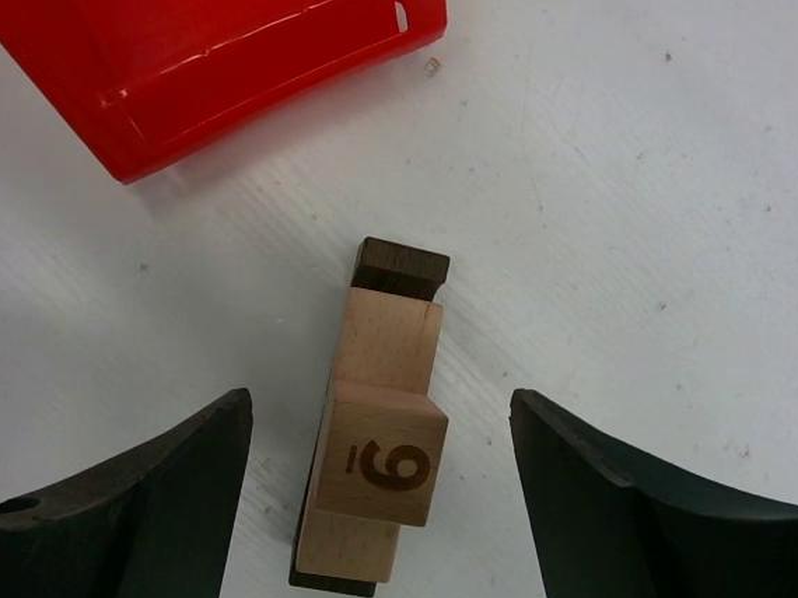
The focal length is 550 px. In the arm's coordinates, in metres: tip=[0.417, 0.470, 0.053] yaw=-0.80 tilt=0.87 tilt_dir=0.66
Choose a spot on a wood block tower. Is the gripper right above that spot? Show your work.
Wood block tower: pixel (380, 460)
Spot straight below the gripper: (383, 385)
Error right in the image ≈ -0.002 m
Error up in the image ≈ -0.018 m
Image right, in the arm's axes = (cos(yaw), sin(yaw)) = (cos(-0.80), sin(-0.80)) = (0.697, -0.717)
Image up, in the arm's axes = (-sin(yaw), cos(yaw)) = (0.717, 0.697)
Move = error right * image right + error up * image up = -0.002 * (0.697, -0.717) + (-0.018) * (0.717, 0.697) = (-0.014, -0.011) m
Target = tip + move = (0.417, 0.470) + (-0.014, -0.011) = (0.403, 0.459) m
Distance to move = sqrt((-0.014)^2 + (-0.011)^2) = 0.018 m
Lined up (within 0.02 m)? 0.018 < 0.02, so yes
